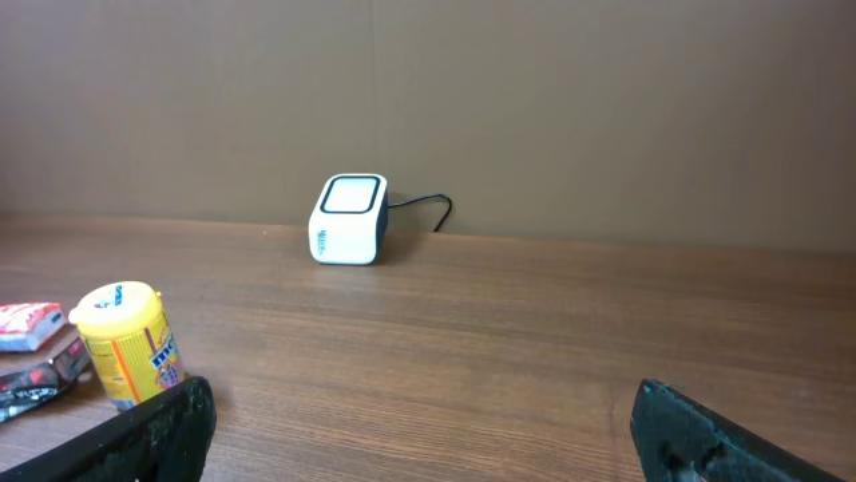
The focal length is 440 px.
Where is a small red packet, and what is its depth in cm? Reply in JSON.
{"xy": [31, 320], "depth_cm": 42.4}
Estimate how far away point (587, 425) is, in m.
0.32
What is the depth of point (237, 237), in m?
0.67
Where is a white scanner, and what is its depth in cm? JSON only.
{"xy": [349, 214], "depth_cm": 55.7}
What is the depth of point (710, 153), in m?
0.55
